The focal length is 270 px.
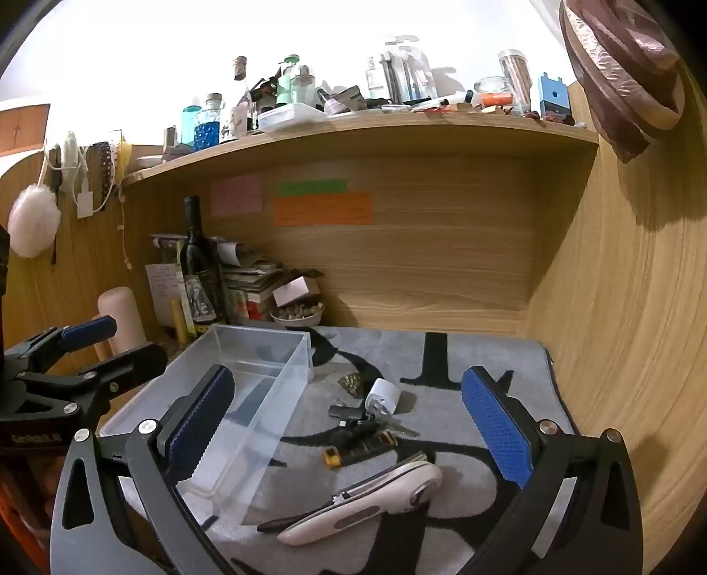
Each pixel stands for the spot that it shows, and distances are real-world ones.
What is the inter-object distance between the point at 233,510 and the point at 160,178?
0.520 metres

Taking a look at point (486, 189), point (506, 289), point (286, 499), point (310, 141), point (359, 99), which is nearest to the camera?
point (286, 499)

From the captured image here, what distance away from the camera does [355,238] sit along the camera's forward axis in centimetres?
52.5

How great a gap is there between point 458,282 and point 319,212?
1.003ft

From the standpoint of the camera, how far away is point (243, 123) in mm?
326

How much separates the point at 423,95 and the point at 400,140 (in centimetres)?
15.4

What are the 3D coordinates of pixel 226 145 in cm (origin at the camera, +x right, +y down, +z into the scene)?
(-15.9, -19.7, 30.0)

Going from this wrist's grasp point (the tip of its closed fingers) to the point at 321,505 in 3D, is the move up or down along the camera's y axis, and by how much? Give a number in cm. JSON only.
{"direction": "down", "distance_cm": 16.1}

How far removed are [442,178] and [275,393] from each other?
0.434m

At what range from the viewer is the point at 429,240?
19.19 inches

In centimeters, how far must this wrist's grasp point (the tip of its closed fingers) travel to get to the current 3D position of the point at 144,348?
10.6

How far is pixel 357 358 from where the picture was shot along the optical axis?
0.437 m

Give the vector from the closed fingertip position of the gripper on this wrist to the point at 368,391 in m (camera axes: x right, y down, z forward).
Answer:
(0.030, 0.099, 0.234)

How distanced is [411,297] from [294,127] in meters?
0.380

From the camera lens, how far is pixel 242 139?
293 millimetres

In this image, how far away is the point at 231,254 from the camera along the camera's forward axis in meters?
0.471

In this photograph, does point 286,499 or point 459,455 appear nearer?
point 286,499

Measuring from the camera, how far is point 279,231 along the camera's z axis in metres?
0.562

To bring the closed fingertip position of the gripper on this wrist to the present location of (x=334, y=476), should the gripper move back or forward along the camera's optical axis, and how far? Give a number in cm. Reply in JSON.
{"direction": "forward", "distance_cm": 10.4}

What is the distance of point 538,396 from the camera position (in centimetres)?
29.4

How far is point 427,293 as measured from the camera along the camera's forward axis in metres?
0.521

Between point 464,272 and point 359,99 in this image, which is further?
point 464,272

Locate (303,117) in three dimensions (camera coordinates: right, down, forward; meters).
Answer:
(-0.047, -0.193, 0.253)

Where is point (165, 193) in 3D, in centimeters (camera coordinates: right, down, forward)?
(-42.5, -23.4, 51.0)

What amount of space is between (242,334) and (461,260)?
0.403 meters

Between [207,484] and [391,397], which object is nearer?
[207,484]

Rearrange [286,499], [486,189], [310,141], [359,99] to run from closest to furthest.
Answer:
[286,499]
[359,99]
[310,141]
[486,189]
